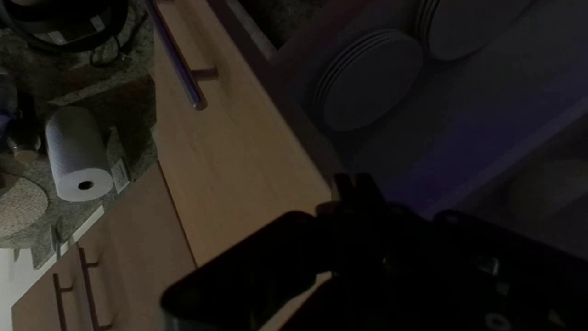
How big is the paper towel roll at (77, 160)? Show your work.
Actual size ≈ 30.8 cm
Edges: (65, 107), (87, 200)
Apparent size = √((87 - 65)² + (200 - 107)²) = 96 px
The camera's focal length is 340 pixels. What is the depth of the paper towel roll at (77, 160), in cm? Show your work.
Distance = focal length · actual size / apparent size = 340 · 30.8 / 96 = 109.1 cm
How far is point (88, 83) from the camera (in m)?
1.056
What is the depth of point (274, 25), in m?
0.944
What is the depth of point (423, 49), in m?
0.615
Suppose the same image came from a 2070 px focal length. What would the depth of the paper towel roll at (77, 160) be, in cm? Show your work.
Distance = focal length · actual size / apparent size = 2070 · 30.8 / 96 = 664.1 cm
